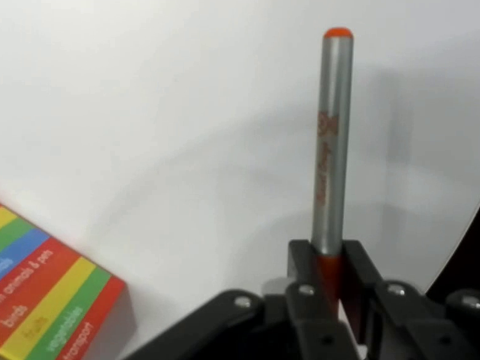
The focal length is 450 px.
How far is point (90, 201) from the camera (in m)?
0.258
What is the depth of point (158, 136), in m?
0.245
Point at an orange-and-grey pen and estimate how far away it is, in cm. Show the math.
Position in the image: (338, 39)
Endpoints: (316, 165), (346, 166)
Apparent size = sqrt((346 - 316)^2 + (166 - 165)^2) = 30 px
Actual size ≈ 1.0 cm
Distance from the camera = focal length * actual size / apparent size = 450 * 1.0 / 30 = 15.0 cm
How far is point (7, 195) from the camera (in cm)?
25.9
